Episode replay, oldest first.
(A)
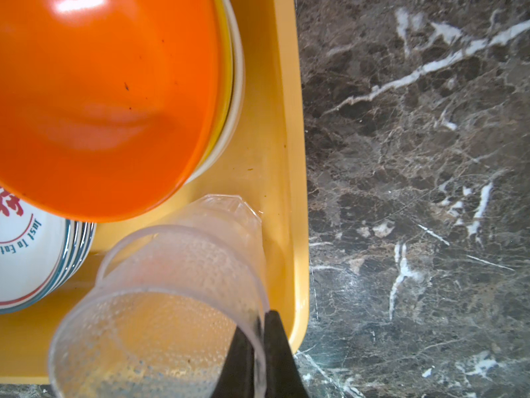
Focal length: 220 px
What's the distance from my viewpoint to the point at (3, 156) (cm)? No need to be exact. 9 centimetres.
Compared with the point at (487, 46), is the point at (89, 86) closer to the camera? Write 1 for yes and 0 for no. 1
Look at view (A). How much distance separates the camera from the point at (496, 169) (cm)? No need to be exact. 17 centimetres.
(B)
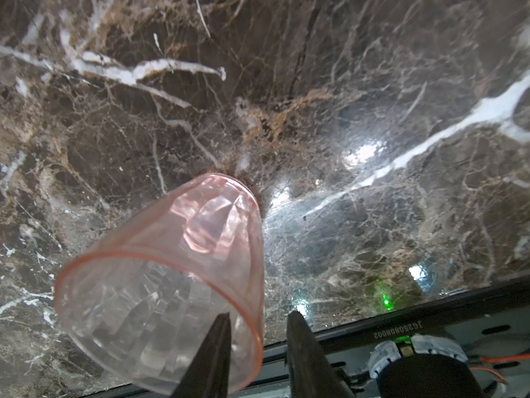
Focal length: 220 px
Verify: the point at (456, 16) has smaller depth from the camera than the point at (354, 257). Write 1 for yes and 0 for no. 1
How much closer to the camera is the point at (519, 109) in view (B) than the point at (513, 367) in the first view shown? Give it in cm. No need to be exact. 10 centimetres.
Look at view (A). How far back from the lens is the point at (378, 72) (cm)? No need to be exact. 15 centimetres.
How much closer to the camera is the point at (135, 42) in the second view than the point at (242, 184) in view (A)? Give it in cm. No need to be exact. 7 centimetres.
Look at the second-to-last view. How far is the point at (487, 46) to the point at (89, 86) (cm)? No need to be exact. 24 centimetres.
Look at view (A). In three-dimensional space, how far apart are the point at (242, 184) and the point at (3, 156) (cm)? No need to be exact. 13 centimetres.
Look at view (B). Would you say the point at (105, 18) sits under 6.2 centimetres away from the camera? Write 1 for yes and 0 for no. 0
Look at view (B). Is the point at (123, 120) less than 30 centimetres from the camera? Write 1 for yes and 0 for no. 1
